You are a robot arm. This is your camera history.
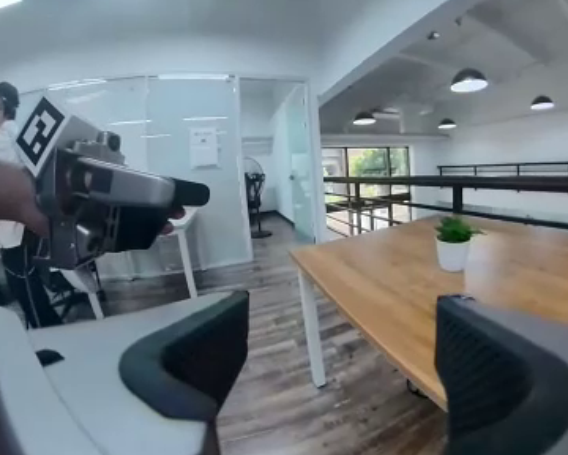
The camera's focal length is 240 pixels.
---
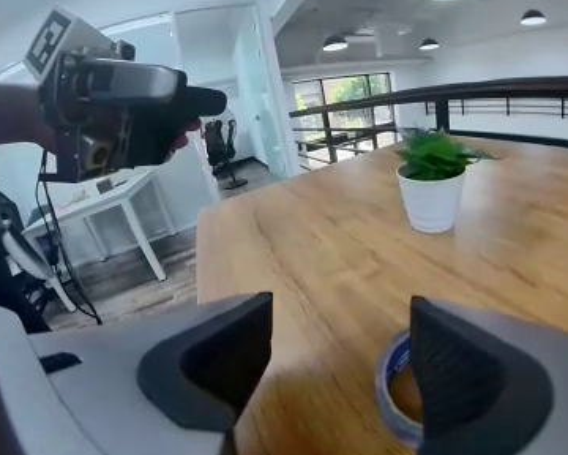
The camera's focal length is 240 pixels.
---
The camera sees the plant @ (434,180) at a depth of 0.30 m.
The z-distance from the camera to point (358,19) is 4.13 m.
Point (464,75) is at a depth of 4.31 m.
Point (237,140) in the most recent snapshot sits 5.36 m from the camera.
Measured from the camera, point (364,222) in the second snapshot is 0.43 m away.
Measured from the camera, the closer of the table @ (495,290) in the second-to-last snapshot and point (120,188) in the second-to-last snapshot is point (120,188) in the second-to-last snapshot.
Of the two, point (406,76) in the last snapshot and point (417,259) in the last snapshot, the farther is point (406,76) in the last snapshot.
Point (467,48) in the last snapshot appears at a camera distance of 3.82 m.
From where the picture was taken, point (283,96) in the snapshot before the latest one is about 3.88 m away.
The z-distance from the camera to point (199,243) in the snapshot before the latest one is 3.04 m.
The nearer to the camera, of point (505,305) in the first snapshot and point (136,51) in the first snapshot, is point (505,305) in the first snapshot.
